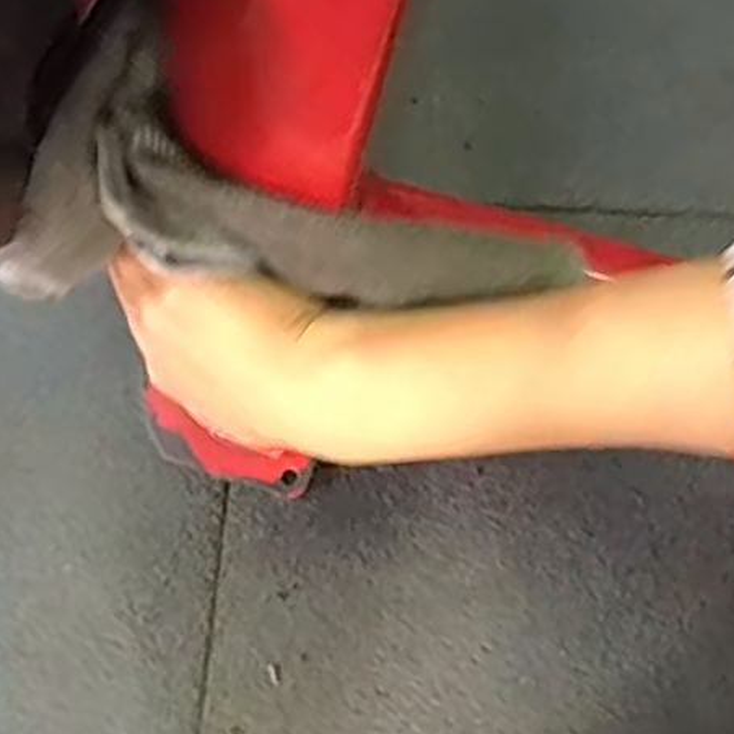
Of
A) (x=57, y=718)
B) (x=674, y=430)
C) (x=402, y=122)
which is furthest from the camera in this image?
(x=402, y=122)

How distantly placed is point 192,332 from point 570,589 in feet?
1.11

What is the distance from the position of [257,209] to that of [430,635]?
341 mm

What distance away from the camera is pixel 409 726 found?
58.8 cm

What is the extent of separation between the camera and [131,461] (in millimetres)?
641

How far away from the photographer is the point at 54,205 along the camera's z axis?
1.165 ft

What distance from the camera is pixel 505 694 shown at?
593 millimetres

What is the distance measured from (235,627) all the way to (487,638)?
149mm

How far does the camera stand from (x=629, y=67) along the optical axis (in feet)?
2.44

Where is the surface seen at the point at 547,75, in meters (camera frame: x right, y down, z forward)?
(0.134, -0.215, 0.743)

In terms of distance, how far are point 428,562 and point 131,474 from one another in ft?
0.63

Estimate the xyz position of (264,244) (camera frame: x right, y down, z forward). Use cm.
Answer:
(-3.6, -4.3, 35.7)

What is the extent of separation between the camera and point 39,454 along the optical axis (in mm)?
644

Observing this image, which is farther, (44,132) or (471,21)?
(471,21)

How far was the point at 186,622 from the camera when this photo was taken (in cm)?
61.2

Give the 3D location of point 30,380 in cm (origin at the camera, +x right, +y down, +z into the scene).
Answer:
(-21.3, 0.8, 65.5)

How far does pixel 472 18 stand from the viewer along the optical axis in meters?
0.74

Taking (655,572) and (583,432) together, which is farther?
(655,572)

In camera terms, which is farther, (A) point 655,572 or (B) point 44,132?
(A) point 655,572

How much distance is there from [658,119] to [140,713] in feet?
1.75

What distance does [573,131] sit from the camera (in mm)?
734

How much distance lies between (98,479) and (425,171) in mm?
304

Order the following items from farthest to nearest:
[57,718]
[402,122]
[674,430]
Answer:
[402,122] > [57,718] > [674,430]
